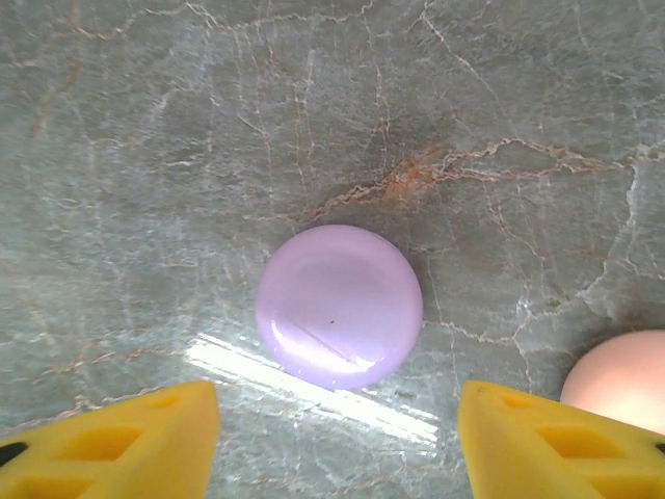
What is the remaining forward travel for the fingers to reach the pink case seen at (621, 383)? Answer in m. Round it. About 0.01 meters.
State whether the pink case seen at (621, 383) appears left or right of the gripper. Right.
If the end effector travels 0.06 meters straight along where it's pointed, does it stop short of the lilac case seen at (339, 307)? Nope.
